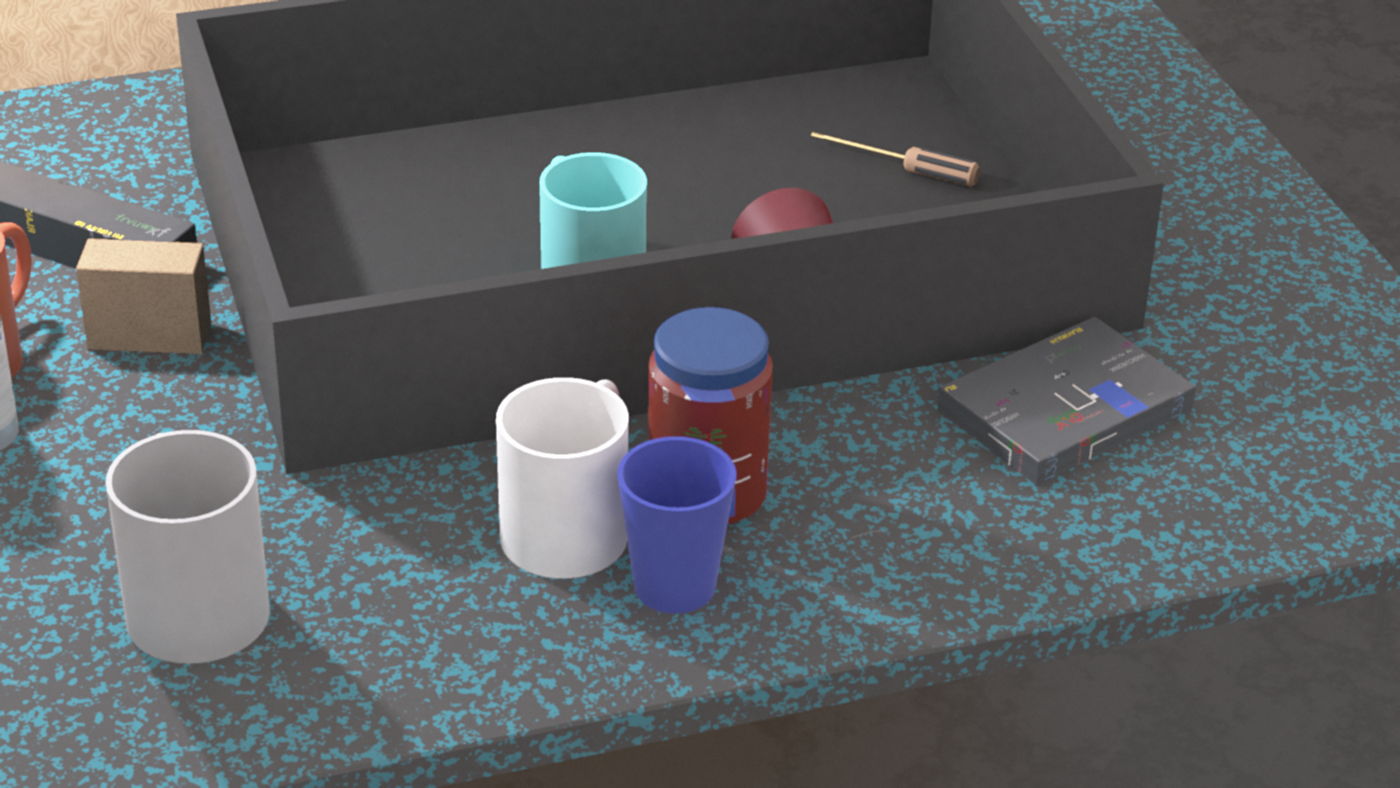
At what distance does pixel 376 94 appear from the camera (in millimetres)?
2088

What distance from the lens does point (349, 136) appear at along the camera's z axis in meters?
2.103

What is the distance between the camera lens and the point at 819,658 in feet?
5.420

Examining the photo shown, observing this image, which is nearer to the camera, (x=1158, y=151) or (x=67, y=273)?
(x=67, y=273)

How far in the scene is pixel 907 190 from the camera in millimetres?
2059

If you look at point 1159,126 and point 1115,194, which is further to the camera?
point 1159,126

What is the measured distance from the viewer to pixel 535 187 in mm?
2052

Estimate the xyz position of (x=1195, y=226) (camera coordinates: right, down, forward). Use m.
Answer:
(0.363, -0.123, 2.033)

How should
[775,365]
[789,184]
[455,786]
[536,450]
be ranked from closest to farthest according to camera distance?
[536,450] < [775,365] < [789,184] < [455,786]

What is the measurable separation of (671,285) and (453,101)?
0.399 meters

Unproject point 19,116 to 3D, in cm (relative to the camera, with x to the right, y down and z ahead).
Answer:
(-52.1, -21.2, 212.3)

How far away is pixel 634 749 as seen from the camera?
8.803 feet

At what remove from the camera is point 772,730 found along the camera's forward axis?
2708mm

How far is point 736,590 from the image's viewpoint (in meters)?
1.700

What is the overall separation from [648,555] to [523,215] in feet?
1.456

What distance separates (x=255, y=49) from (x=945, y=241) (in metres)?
0.551

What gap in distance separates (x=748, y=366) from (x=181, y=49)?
57.8 cm
